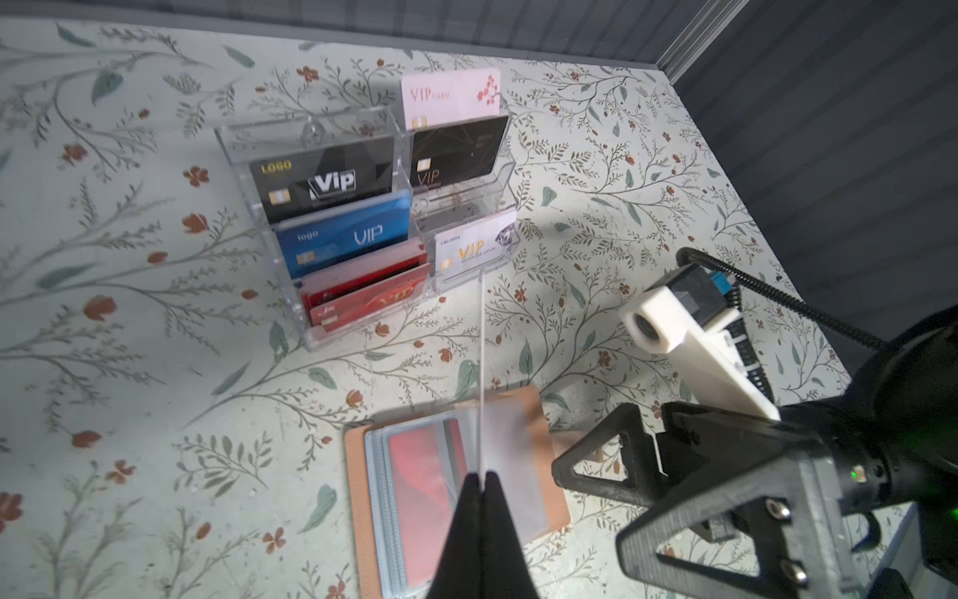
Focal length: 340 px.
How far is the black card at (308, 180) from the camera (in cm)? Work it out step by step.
Actual size: about 8.4 cm
Endpoints: (259, 193), (392, 158)
Size in the image = sqrt((392 - 259)^2 + (193 - 158)^2) = 138 px
Distance from the camera = focal length * actual size / size in the image = 340 * 8.4 / 138 = 20.7 cm
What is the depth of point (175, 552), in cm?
19.0
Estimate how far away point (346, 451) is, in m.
0.234
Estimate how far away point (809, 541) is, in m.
0.127
